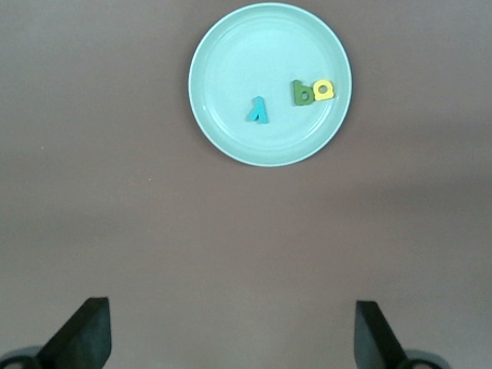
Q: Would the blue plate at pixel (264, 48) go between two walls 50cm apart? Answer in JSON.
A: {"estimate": true}
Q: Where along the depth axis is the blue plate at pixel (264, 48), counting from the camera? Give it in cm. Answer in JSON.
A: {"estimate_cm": 51.4}
